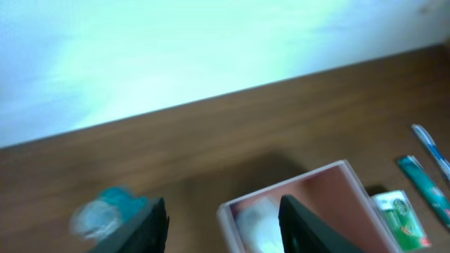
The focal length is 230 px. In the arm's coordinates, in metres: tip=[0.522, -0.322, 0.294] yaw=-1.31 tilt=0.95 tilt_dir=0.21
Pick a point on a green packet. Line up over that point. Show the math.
Green packet: at (392, 204)
Spot straight below the gripper: (209, 236)
Error right in the picture ≈ 0.304 m
Error up in the picture ≈ 0.051 m
Picture right, in the arm's axes = (cos(yaw), sin(yaw)) = (cos(-1.31), sin(-1.31)) = (0.258, -0.966)
Picture up, in the arm's axes = (-sin(yaw), cos(yaw)) = (0.966, 0.258)
Move = error right * picture right + error up * picture up = 0.304 * (0.258, -0.966) + 0.051 * (0.966, 0.258) = (0.128, -0.281) m
Target = tip + move = (0.522, -0.322) + (0.128, -0.281) = (0.650, -0.603) m
Length of the move = sqrt(0.128^2 + (-0.281)^2) = 0.309 m
Lined up already (within 0.02 m)? 0.309 >= 0.02, so no
